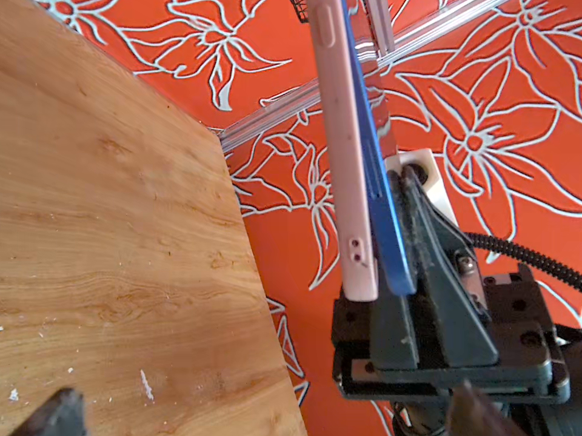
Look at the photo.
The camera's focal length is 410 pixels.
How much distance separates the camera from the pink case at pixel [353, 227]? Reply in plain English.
It's about 131 mm away.
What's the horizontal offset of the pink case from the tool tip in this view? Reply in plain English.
Something like 31 mm to the right.
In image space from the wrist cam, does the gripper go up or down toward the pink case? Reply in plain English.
Up.
